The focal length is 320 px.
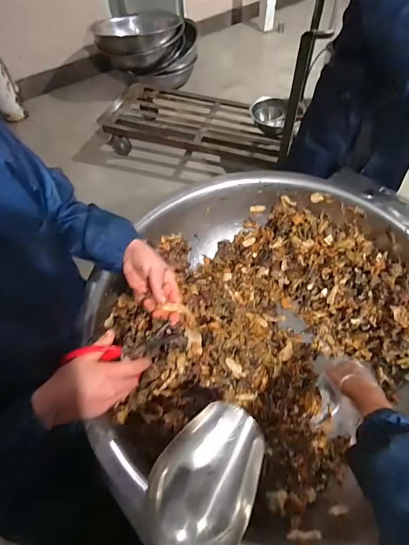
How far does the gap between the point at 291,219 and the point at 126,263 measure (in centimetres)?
47.5

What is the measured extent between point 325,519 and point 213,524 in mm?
214

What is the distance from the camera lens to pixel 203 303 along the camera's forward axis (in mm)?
706

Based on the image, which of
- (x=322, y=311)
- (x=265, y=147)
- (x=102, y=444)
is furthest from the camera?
(x=265, y=147)

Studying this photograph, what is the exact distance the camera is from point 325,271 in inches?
30.68

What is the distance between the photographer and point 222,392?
589 millimetres

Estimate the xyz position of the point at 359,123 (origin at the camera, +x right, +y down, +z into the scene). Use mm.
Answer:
(467, -449, 910)

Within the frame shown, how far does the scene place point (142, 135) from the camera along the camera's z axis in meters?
2.399

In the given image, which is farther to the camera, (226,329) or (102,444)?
(226,329)

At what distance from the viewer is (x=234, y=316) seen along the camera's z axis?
697 millimetres

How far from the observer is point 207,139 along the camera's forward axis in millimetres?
2190

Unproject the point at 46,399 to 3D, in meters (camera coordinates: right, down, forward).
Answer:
(-0.196, 0.158, 0.428)

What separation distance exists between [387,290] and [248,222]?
0.387 meters

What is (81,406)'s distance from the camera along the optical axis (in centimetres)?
44.8

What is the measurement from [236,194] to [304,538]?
0.683 meters

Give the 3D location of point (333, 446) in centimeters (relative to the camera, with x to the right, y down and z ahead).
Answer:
(25.6, 33.3, 62.1)

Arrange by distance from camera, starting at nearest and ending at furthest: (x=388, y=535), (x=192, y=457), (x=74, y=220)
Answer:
1. (x=388, y=535)
2. (x=192, y=457)
3. (x=74, y=220)

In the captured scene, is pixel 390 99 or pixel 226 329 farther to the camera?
pixel 390 99

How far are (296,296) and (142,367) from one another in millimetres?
463

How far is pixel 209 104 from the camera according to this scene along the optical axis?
2478 mm

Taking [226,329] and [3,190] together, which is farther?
[226,329]

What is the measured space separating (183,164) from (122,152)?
47.1cm

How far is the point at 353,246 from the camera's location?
2.513ft
